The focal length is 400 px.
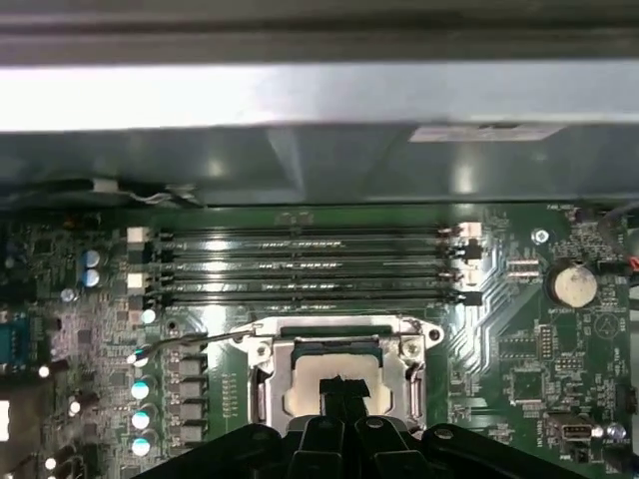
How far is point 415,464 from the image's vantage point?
0.297 ft

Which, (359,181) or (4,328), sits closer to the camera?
(359,181)

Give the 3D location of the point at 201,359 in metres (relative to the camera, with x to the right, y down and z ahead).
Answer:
(-0.057, 0.056, 0.189)

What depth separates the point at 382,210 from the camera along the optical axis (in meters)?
0.192

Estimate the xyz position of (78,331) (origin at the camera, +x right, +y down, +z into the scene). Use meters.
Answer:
(-0.119, 0.043, 0.193)

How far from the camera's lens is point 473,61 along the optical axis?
4.3cm

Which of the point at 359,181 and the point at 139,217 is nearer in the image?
the point at 359,181

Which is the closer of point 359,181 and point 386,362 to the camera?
point 359,181

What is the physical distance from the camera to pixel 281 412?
0.185 meters

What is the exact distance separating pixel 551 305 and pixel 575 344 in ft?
0.074

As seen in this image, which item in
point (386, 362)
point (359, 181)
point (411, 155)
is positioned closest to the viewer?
point (411, 155)

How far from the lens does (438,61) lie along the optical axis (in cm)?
4.3

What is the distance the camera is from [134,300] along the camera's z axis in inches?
6.91

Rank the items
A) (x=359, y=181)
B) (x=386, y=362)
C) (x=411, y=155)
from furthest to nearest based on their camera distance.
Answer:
(x=386, y=362), (x=359, y=181), (x=411, y=155)

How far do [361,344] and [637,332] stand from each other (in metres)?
0.149

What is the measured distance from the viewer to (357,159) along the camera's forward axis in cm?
10.8

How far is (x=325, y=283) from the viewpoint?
0.192 m

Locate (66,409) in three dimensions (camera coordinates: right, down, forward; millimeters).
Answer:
(-125, 82, 193)

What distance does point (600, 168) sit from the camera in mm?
123

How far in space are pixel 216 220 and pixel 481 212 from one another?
130 mm

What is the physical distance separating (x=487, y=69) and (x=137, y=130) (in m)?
0.040

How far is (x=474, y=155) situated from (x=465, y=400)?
5.39 inches
